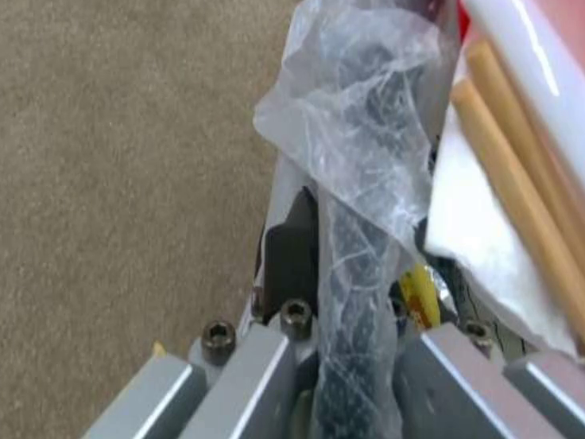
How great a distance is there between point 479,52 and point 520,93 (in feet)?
0.038

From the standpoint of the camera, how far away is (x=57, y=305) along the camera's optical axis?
0.347 meters

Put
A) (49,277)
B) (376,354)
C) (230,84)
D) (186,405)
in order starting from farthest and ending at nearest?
1. (230,84)
2. (49,277)
3. (376,354)
4. (186,405)

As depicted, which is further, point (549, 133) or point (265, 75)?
point (265, 75)

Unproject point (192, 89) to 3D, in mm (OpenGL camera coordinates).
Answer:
(-117, 115, -451)

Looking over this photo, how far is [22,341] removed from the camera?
1.084 ft

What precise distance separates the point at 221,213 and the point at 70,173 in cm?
15.4

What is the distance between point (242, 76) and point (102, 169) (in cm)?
18.6

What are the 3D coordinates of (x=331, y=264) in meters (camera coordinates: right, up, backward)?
(0.011, -0.009, -0.109)

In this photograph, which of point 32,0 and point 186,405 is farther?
point 32,0

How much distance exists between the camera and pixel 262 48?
19.69 inches

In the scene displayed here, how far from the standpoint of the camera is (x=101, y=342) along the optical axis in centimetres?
35.2

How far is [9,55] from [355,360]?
1.460ft

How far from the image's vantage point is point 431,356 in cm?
8.5

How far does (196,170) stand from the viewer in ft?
1.405

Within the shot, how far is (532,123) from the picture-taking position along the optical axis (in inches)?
3.54

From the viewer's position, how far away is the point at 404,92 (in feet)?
0.363

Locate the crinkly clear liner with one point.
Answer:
(365, 114)
